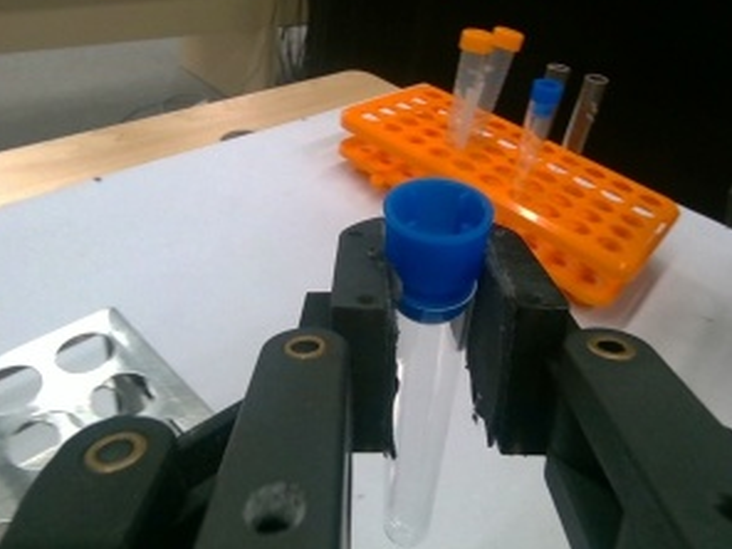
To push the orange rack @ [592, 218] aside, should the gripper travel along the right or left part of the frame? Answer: right
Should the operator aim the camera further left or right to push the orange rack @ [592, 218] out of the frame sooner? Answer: left
